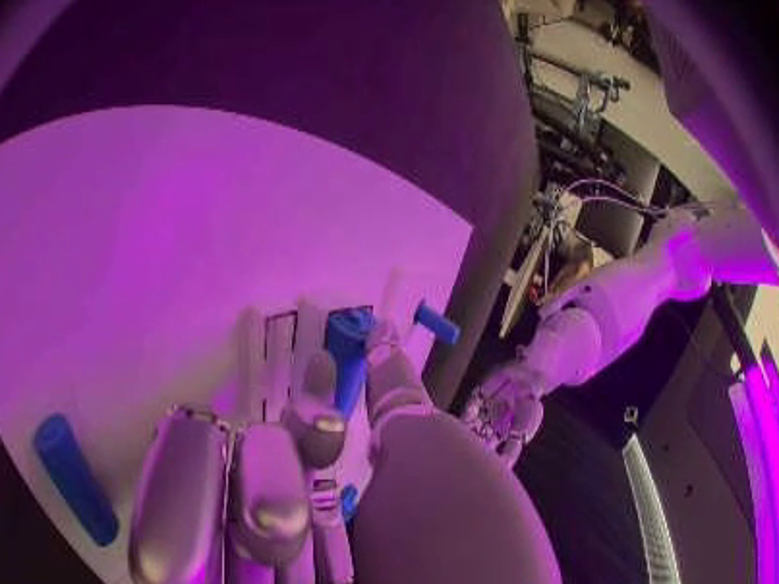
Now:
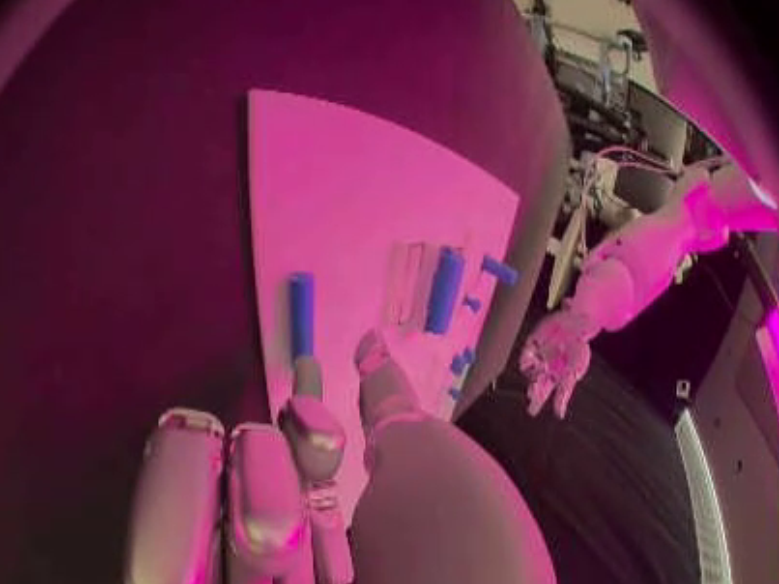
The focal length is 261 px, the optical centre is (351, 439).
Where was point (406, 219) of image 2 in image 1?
[272, 273]
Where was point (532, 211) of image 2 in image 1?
[489, 244]
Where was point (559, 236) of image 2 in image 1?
[517, 267]
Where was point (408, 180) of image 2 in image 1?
[271, 209]
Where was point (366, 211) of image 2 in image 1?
[179, 280]
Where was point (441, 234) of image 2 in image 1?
[346, 285]
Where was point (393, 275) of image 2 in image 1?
[255, 361]
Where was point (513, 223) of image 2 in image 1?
[464, 259]
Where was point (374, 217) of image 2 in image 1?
[198, 285]
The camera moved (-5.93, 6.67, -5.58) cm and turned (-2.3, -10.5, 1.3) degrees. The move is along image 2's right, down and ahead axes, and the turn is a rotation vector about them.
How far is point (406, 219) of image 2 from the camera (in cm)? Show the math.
Same point in image 1: (272, 273)
Lens distortion: too large to triangulate
Estimated depth ≈ 16.7 cm
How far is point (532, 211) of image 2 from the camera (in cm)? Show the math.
Same point in image 1: (489, 244)
Lens distortion: too large to triangulate
Estimated depth ≈ 33.0 cm
